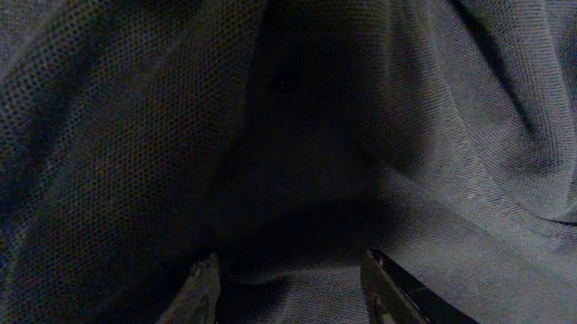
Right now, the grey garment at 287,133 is 4 centimeters from the gripper tips.
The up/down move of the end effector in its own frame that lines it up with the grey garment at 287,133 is 4 centimeters up.
